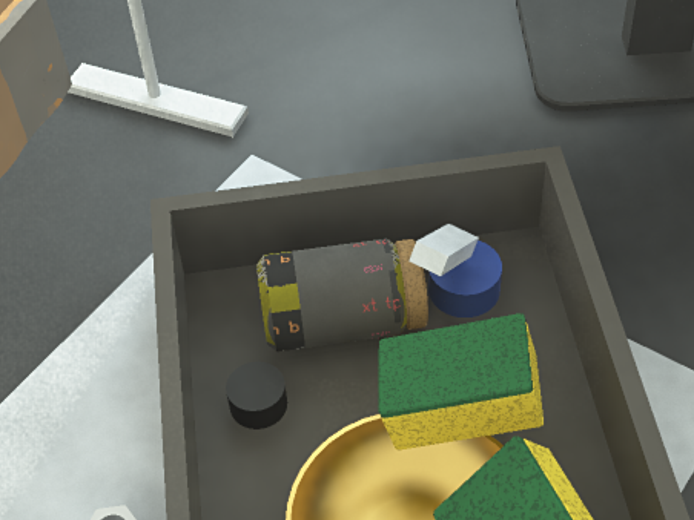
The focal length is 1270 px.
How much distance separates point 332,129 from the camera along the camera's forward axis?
3.458ft

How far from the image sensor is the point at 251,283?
3.113 ft

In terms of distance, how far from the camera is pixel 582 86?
1.059m

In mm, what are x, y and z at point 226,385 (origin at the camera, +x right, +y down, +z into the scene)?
(-82, 86, 863)

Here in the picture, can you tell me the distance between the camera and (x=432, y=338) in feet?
2.663

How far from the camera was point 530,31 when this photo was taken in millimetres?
1107

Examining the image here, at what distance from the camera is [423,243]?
854mm

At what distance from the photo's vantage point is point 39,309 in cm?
94.7

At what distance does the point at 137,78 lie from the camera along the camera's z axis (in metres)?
1.085

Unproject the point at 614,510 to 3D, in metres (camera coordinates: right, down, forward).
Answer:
(0.172, 0.161, 0.817)

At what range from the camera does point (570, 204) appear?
0.889 meters
